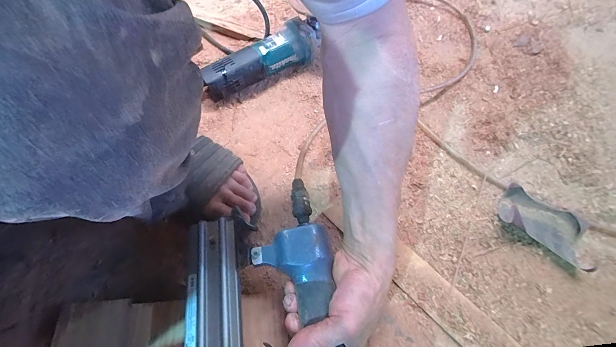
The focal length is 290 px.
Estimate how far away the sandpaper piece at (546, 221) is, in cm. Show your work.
Opposite edges: (497, 207), (595, 268)
True size ≈ 16.3 cm
Size in the image = √((595 − 497)² + (268 − 207)²) = 115 px
Distance from the camera = focal length × true size ÷ size in the image = 290 × 16.3 ÷ 115 = 41.1 cm
